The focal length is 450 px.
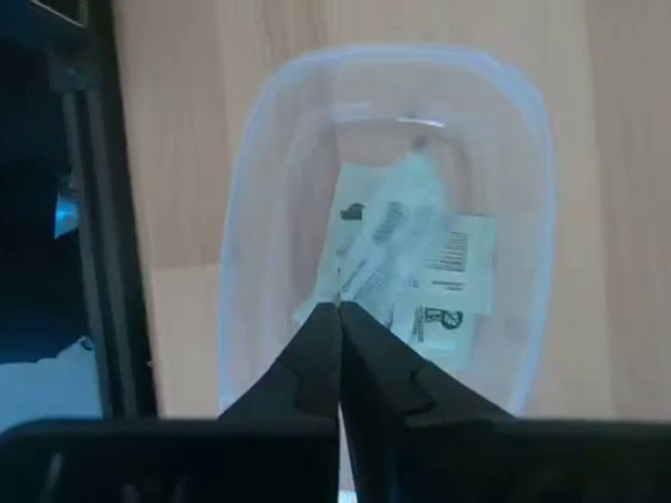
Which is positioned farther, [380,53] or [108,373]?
[108,373]

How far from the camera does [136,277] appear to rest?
7.79 inches

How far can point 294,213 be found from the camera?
0.18 meters

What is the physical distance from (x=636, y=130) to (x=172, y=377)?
0.21 meters

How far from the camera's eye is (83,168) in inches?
7.55

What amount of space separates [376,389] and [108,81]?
0.19 metres

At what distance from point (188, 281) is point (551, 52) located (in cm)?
16.8

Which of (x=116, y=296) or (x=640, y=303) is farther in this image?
(x=116, y=296)

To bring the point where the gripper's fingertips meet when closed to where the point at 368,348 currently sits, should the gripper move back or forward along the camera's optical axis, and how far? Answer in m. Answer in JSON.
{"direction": "back", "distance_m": 0.030}

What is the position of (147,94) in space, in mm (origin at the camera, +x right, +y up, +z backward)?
(-83, 69, -192)

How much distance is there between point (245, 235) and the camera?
0.622ft

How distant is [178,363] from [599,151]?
0.19 metres

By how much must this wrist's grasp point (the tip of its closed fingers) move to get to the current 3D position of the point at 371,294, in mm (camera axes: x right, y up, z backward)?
(13, 2, -66)

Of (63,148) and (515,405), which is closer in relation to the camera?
(515,405)

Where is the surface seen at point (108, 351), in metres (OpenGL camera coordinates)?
(-0.104, -0.046, -0.198)

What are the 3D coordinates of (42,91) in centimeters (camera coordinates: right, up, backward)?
(-14.3, 7.8, -20.7)

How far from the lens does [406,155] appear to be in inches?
6.98

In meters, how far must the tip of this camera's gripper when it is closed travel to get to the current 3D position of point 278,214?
0.09

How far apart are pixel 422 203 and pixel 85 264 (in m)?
0.15

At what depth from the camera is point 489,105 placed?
173 mm

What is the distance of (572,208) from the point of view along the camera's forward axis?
0.564 feet

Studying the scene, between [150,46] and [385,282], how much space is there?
143 millimetres

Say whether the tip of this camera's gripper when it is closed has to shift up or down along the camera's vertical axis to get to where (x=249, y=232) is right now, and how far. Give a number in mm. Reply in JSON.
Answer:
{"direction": "up", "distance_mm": 26}

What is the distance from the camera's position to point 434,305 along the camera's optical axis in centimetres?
17.4

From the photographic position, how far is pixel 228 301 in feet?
0.63
